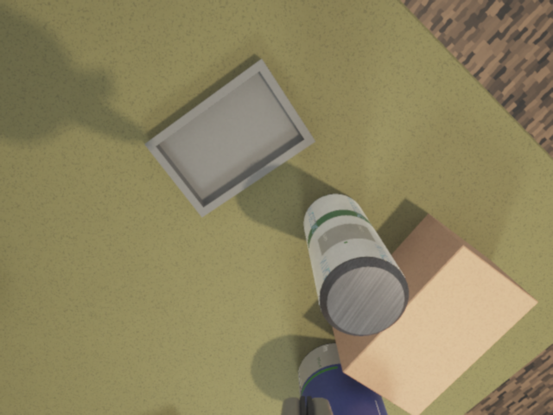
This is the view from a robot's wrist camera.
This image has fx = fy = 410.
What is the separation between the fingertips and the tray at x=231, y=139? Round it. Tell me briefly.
9in, roughly.

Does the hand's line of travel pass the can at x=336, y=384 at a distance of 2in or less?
no

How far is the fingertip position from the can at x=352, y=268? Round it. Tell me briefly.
4in, roughly.

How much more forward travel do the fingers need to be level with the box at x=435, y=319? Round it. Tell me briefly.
Estimated 6in.

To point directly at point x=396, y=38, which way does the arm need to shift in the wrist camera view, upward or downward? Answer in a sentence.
Shift up.

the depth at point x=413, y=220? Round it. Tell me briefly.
14in.

